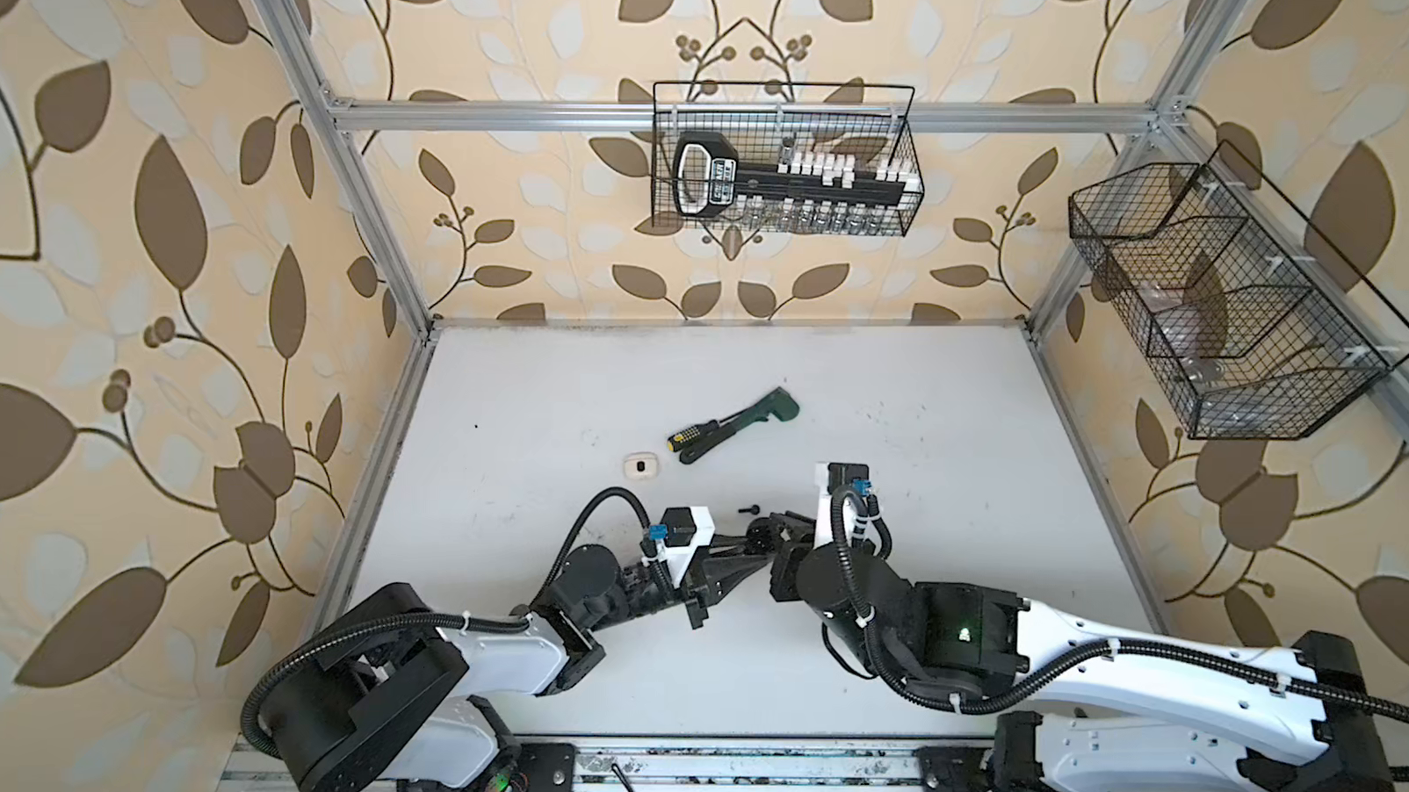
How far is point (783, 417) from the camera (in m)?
1.08
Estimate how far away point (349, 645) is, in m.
0.43
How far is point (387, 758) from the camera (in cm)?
45.3
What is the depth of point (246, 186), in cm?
79.5
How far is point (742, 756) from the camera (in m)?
0.77
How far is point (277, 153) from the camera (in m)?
0.85
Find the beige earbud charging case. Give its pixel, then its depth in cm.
(636, 466), 100.3 cm
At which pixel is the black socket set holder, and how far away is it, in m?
(710, 177), 0.849 m
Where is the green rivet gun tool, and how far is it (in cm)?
(692, 442), 103.8 cm
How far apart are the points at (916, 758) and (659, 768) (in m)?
0.31
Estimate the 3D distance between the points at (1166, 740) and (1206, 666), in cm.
15.0
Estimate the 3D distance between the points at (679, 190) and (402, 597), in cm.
60.2
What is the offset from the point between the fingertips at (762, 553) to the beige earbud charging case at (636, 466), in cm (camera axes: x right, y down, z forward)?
-16.4, -6.5, 27.6
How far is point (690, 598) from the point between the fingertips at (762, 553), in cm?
10.2
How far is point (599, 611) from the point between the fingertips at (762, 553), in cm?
19.2
